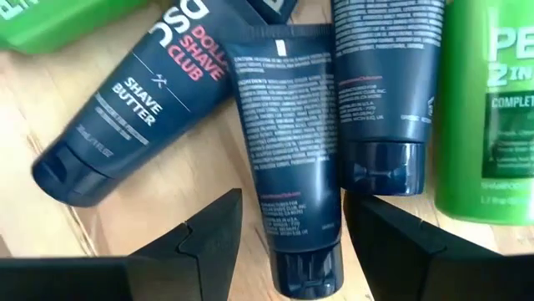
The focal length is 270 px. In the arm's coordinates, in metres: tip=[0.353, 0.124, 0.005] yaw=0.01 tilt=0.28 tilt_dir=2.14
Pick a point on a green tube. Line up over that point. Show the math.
Green tube: at (488, 109)
Going straight down, the gripper lands at: (298, 197)
Gap right in the picture ≈ 0.058 m
Gap up in the picture ≈ 0.034 m
Picture right, in the arm's axes = (cos(yaw), sin(yaw)) = (cos(0.01), sin(0.01)) = (1.000, 0.010)
Picture up, in the arm's axes = (-sin(yaw), cos(yaw)) = (-0.010, 1.000)
Move = gap right × picture right + gap up × picture up = 0.058 × (1.000, 0.010) + 0.034 × (-0.010, 1.000) = (0.058, 0.035) m
Goal = tip + move = (0.353, 0.124) + (0.058, 0.035) = (0.411, 0.159) m
Length of the move = √(0.058² + 0.035²) = 0.068 m
Lined up before moving (within 0.02 m)? 0.068 ≥ 0.02, so no
